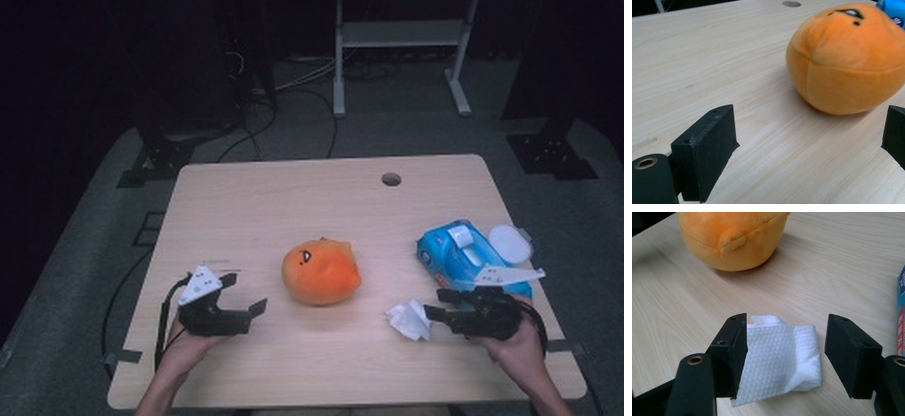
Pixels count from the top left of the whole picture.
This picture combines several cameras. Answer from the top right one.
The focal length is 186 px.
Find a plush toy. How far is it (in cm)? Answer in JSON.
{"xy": [851, 55], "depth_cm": 14.5}
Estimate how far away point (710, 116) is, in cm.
8.1
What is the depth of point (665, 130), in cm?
18.5
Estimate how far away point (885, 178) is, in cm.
16.9
